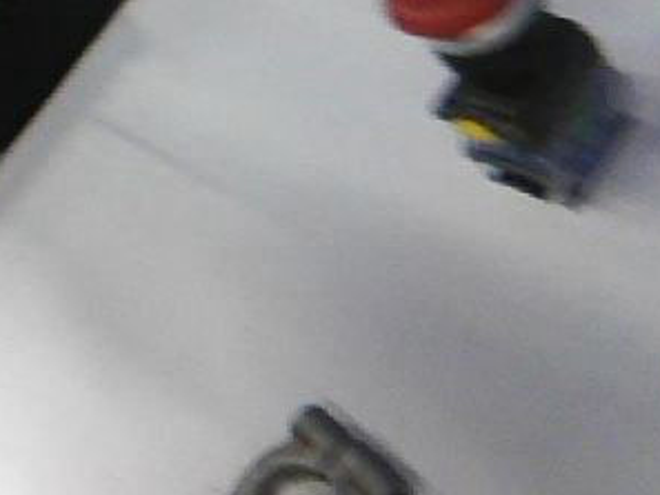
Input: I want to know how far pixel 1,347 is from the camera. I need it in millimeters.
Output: 398 mm
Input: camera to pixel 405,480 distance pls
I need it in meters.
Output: 0.291 m
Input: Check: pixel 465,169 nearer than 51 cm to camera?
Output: yes
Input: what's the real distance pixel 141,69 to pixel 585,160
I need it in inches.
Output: 8.1 in
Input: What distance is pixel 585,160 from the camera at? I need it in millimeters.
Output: 312 mm
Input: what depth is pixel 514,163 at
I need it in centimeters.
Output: 30.9 cm
